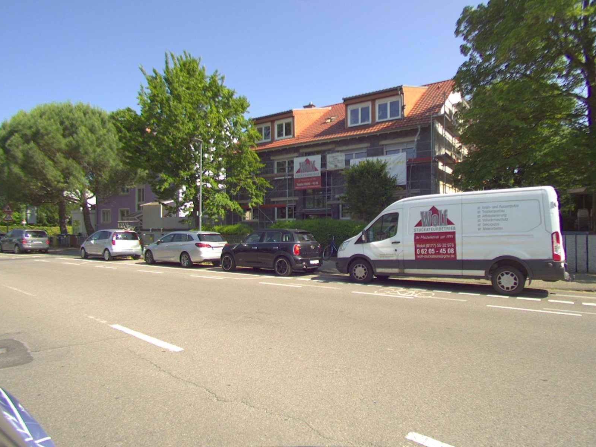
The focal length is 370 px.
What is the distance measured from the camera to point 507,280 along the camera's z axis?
851 centimetres

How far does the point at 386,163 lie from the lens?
20.5m

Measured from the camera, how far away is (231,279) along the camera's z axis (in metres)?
11.6

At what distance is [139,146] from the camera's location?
852 inches

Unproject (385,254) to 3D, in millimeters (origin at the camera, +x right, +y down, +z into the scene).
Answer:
(2404, 833, 10133)

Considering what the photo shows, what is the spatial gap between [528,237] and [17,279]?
14240 mm

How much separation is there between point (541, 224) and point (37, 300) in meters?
11.0

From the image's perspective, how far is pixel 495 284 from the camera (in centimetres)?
868

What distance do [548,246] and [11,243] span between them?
3031 cm

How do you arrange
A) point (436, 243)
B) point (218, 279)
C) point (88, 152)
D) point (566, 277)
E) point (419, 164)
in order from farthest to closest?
1. point (88, 152)
2. point (419, 164)
3. point (218, 279)
4. point (436, 243)
5. point (566, 277)

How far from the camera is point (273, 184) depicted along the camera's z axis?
26.3 meters

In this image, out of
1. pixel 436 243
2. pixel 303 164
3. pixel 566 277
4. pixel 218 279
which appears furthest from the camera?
pixel 303 164

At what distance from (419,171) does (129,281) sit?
1554 cm

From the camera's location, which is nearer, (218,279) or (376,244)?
(376,244)

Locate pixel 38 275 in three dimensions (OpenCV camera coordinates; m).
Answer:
(-8.75, 1.70, 12.76)

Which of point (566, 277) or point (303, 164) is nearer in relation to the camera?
point (566, 277)

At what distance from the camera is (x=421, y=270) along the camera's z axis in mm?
9538

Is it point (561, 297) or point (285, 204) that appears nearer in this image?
point (561, 297)

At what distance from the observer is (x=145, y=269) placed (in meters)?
15.0

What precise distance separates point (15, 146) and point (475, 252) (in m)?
28.8

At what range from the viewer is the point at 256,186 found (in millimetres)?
23086

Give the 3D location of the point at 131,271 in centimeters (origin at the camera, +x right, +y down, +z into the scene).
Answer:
(-620, 173, 1403)

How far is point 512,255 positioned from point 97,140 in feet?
91.5
